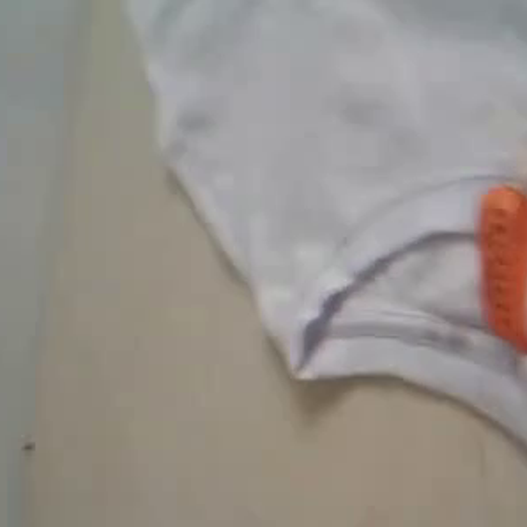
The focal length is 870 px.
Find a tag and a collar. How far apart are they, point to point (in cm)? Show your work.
Tag: at (504, 273), depth ~ 26.2 cm
Collar: at (487, 377), depth ~ 28.4 cm
Difference across the image ~ 3.1 cm
Depth difference = 28.4 - 26.2 = 2.2 cm
Total distance = sqrt(difference across the image**2 + depth difference**2) = sqrt(3.1**2 + 2.2**2) = 3.8 cm
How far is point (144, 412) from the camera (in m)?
0.480
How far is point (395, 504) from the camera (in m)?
0.325
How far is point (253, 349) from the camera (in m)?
0.394
